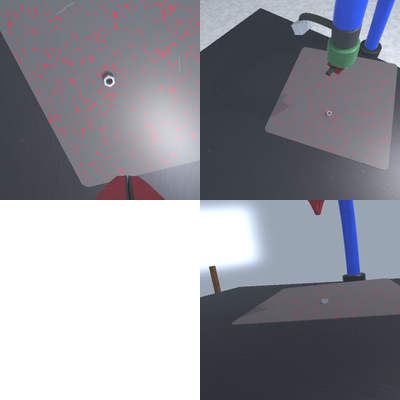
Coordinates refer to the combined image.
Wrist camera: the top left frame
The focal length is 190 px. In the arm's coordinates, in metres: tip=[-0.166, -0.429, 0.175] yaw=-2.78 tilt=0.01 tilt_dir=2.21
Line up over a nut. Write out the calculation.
Nut: at (109, 84)
Going straight down, the gripper lands at: (117, 80)
Offset right in the image ≈ -0.013 m
Offset up in the image ≈ -0.005 m
Image right, in the arm's axes = (cos(yaw), sin(yaw)) = (cos(-2.78), sin(-2.78)) = (-0.935, -0.354)
Image up, in the arm's axes = (-sin(yaw), cos(yaw)) = (0.354, -0.935)
Move = offset right × image right + offset up × image up = -0.013 × (-0.935, -0.354) + (-0.005) × (0.354, -0.935) = (0.010, 0.009) m
Goal = tip + move = (-0.166, -0.429) + (0.010, 0.009) = (-0.156, -0.420) m
Distance to move = √(0.010² + 0.009²) = 0.013 m
Lined up to begin with (within 0.02 m)? 0.013 < 0.02, so yes
